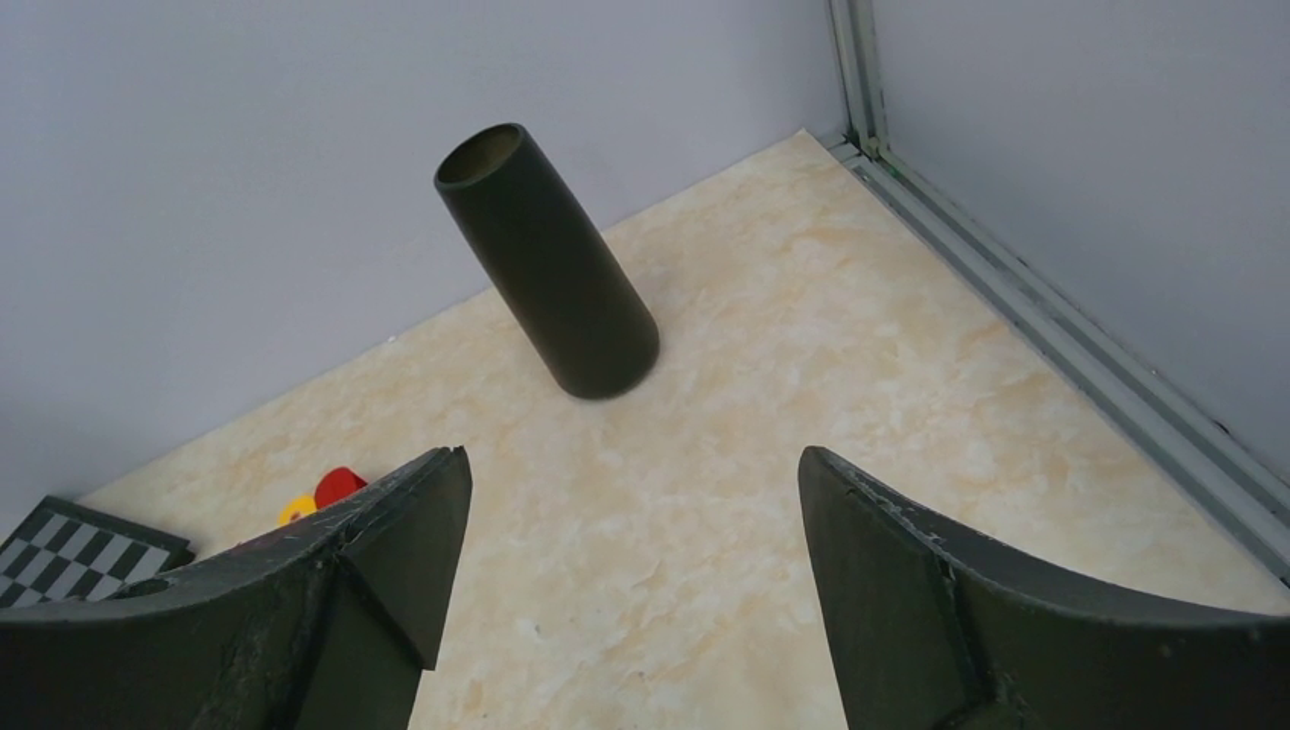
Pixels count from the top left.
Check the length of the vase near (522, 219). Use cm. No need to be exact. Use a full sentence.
The estimate for the length of the vase near (522, 219) is 22 cm.

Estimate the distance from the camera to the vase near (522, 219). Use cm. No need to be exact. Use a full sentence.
The camera is separated from the vase near (522, 219) by 43 cm.

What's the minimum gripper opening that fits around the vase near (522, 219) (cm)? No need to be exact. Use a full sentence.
The width of the vase near (522, 219) is 8 cm.

